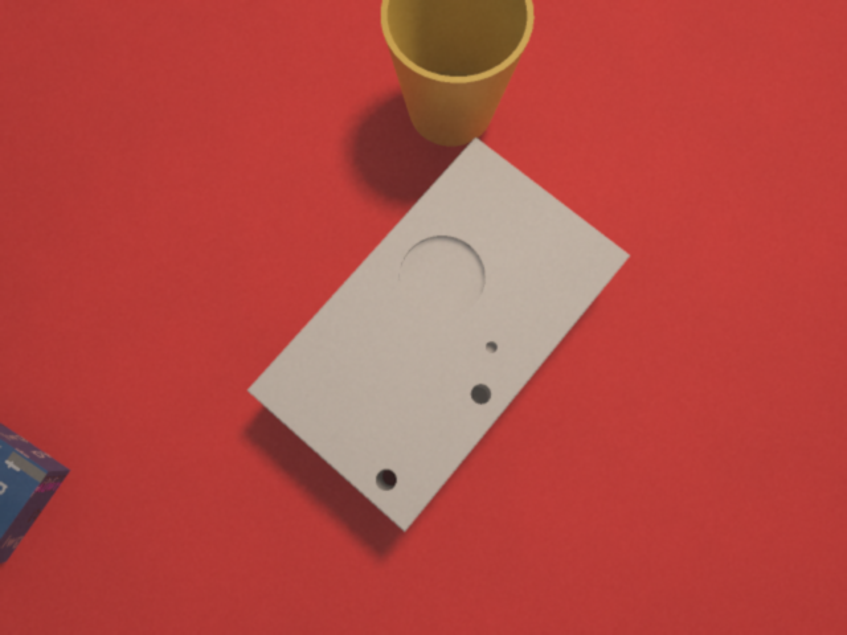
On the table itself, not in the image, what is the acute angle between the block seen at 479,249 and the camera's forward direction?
42 degrees

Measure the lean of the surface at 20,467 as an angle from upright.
90 degrees

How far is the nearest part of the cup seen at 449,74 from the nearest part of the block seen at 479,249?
1.3 cm

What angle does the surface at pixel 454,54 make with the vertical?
8 degrees

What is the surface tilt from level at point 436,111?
82 degrees

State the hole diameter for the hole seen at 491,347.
0.6 cm

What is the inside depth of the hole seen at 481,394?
1.7 cm

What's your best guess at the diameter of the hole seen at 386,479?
1.0 cm

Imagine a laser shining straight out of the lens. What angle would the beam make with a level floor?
78 degrees

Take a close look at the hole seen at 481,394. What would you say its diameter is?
1.0 cm

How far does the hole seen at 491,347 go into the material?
0.5 cm

